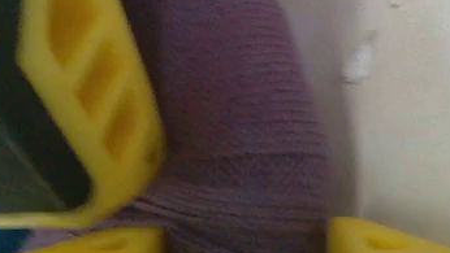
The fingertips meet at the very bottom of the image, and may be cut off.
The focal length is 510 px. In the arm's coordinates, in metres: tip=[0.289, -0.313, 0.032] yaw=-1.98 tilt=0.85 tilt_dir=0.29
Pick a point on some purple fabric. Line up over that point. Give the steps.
Purple fabric: pixel (238, 200)
Where the gripper would land: (246, 241)
Error right in the picture ~ 0.004 m
Error up in the picture ~ 0.009 m
Picture right, in the arm's axes = (cos(yaw), sin(yaw)) = (cos(-1.98), sin(-1.98)) = (-0.398, -0.917)
Picture up, in the arm's axes = (-sin(yaw), cos(yaw)) = (0.917, -0.398)
Move = error right * picture right + error up * picture up = 0.004 * (-0.398, -0.917) + 0.009 * (0.917, -0.398) = (0.007, -0.007) m
Target = tip + move = (0.289, -0.313) + (0.007, -0.007) = (0.296, -0.320) m
Length of the move = sqrt(0.007**2 + (-0.007)**2) = 0.010 m
Lined up before the move (within 0.02 m)? 0.010 < 0.02, so yes
